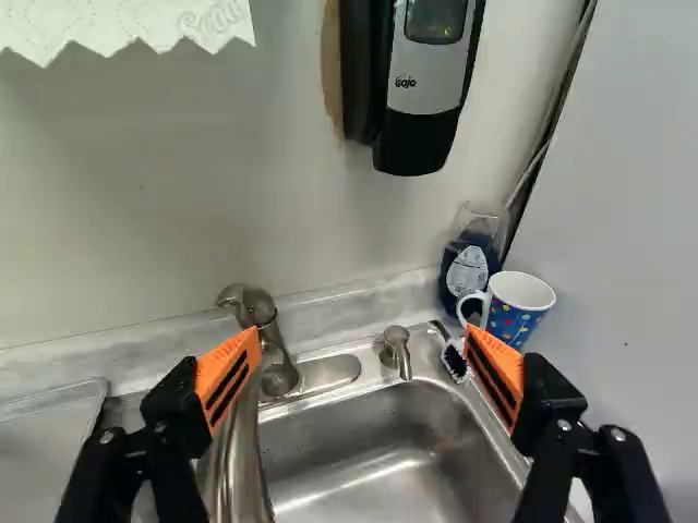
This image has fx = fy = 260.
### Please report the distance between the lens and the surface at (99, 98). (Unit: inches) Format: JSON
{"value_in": 9.5}

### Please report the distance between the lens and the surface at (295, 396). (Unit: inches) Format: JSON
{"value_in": 15.6}

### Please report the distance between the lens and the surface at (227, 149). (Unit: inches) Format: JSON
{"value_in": 11.9}

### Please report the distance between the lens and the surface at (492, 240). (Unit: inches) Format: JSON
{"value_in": 15.8}

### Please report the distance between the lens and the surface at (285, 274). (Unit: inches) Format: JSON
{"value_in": 16.8}

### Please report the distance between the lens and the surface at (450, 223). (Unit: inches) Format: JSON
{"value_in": 18.4}

